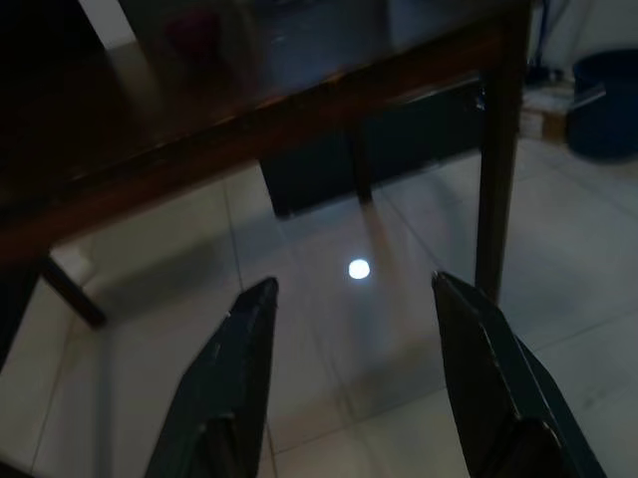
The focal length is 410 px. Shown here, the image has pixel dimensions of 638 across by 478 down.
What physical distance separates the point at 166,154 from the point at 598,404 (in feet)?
2.732

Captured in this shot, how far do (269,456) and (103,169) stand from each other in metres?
0.648

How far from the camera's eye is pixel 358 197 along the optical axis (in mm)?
1316

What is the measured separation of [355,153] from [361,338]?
1.800 ft

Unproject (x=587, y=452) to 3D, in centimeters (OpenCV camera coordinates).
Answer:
(4.1, 3.3, 6.3)

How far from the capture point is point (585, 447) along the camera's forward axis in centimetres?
6.4

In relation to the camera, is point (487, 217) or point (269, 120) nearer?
point (269, 120)

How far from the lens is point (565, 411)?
68 millimetres

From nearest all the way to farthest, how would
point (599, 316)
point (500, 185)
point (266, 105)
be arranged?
point (266, 105)
point (500, 185)
point (599, 316)

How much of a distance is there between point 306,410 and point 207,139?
638 millimetres

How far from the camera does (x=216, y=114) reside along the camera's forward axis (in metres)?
0.419

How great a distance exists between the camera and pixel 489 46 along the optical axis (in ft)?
1.561

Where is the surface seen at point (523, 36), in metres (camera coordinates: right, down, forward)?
(0.246, -0.246, 0.490)

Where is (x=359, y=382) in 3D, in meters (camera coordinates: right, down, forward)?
(0.082, 0.306, 0.861)

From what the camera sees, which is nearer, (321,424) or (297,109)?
(297,109)

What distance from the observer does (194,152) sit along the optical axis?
41.4 cm

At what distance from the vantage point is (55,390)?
102.1 cm

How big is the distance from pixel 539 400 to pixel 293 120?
0.406 m

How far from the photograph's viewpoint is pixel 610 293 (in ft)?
2.889

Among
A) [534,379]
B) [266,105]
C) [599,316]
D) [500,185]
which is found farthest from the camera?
[599,316]

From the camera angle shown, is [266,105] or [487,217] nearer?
[266,105]

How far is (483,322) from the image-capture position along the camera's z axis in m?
0.081

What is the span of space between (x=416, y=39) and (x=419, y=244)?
0.729m
